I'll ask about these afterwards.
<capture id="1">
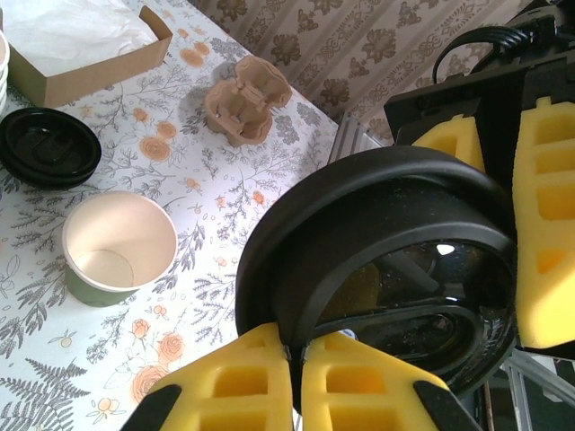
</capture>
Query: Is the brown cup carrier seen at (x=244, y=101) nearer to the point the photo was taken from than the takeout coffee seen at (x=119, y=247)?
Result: No.
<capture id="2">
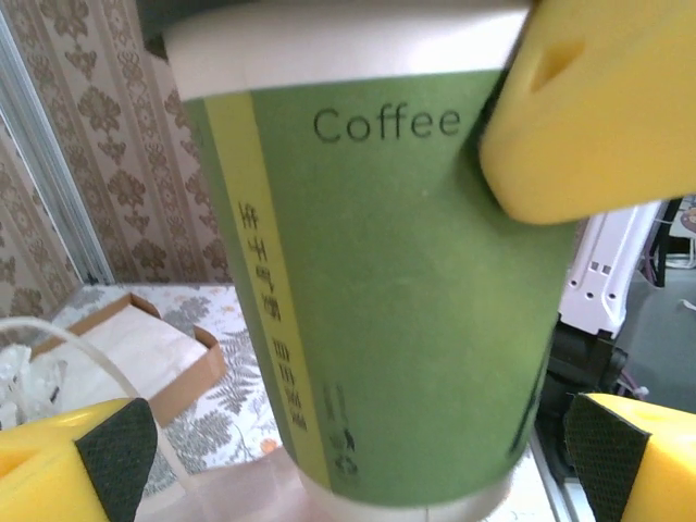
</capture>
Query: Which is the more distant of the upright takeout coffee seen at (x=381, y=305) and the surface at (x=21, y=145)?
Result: The surface at (x=21, y=145).
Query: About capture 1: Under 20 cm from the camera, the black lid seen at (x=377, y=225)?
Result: Yes.
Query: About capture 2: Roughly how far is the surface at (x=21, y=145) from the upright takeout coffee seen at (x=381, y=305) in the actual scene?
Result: 82.3 cm.
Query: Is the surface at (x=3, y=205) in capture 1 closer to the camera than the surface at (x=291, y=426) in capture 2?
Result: No.
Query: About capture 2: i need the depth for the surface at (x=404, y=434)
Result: 7.9 cm.
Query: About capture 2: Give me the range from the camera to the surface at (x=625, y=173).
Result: 5.3 cm.
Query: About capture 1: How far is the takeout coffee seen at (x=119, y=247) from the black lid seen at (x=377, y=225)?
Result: 35.7 cm.
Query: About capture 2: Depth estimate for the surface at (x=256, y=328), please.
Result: 8.8 cm.
